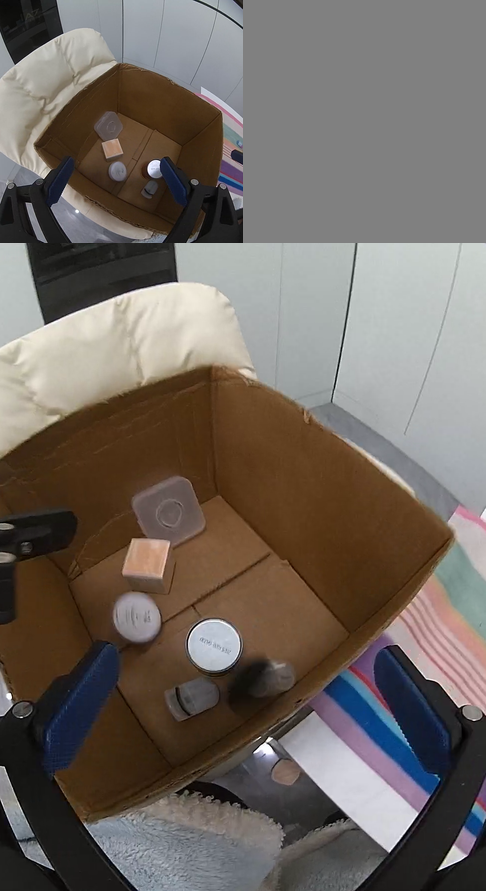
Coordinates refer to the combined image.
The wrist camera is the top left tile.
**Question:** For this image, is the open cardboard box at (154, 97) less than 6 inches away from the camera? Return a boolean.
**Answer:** false

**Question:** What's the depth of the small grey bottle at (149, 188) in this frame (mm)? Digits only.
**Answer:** 290

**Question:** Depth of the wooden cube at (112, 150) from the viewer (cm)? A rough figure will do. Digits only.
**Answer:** 32

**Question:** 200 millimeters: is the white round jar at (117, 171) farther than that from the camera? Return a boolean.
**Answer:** true

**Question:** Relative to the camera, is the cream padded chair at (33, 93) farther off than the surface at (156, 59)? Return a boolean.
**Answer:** false

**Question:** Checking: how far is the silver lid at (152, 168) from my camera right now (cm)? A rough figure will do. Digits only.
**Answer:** 28

